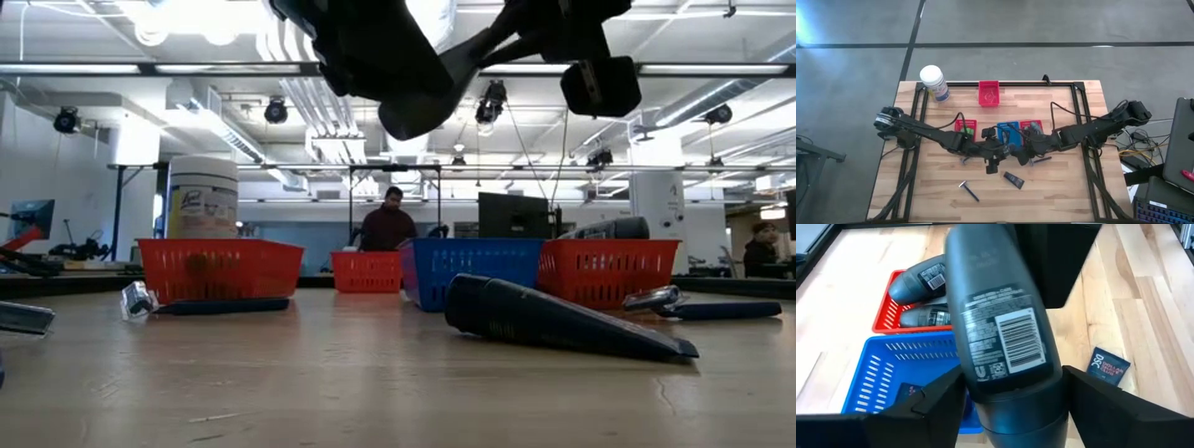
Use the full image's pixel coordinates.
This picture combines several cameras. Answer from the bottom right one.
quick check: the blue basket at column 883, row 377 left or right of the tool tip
Left
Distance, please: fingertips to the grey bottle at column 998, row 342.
Approx. 0.037 meters
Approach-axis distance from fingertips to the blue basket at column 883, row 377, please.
Approx. 0.121 meters
